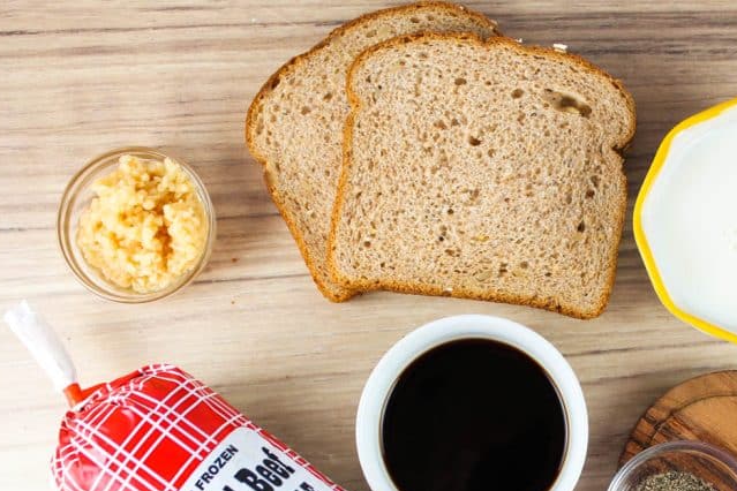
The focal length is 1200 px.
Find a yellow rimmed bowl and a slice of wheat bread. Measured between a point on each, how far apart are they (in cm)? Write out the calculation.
Yellow rimmed bowl: pixel (668, 205), depth ≈ 47.8 cm
Slice of wheat bread: pixel (481, 173), depth ≈ 47.9 cm
Gap in the image plane ≈ 7.5 cm
Depth gap = 47.9 − 47.8 = 0.1 cm
Total distance = √(gap in the image plane² + depth gap²) = √(7.5² + 0.1²) = 7.5 cm
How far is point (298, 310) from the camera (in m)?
0.495
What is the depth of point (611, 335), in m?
0.496
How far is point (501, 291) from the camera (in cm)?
49.2
